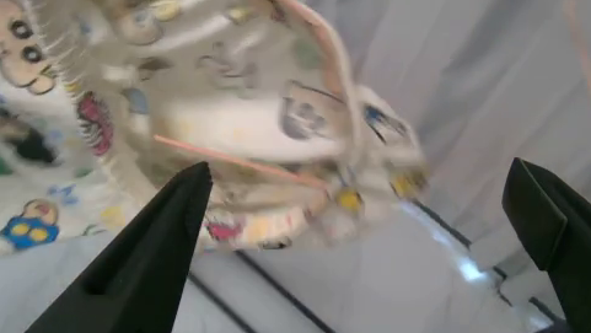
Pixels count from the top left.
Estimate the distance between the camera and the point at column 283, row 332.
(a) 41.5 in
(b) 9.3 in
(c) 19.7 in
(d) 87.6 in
a
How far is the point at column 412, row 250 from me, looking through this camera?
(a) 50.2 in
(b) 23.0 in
a
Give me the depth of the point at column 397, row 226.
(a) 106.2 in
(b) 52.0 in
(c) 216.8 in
b
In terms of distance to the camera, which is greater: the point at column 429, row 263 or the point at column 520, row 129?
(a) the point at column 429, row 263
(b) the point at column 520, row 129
a
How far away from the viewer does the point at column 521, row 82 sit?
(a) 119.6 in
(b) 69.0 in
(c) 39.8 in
c
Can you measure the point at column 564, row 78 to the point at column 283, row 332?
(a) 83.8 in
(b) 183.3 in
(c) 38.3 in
c
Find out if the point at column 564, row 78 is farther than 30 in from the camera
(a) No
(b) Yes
b
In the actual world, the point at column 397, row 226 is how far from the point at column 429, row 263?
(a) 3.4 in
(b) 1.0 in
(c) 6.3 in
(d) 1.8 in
c
